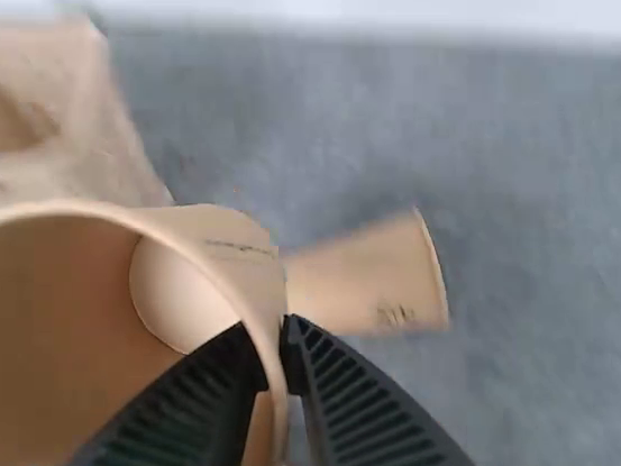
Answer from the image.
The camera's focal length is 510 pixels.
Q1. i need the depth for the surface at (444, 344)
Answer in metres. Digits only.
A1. 0.332

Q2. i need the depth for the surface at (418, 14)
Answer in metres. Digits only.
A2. 0.415

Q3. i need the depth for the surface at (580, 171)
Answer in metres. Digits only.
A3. 0.369

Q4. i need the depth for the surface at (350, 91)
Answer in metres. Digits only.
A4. 0.387

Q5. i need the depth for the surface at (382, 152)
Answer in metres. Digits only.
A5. 0.373

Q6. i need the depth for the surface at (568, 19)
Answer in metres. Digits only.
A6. 0.409

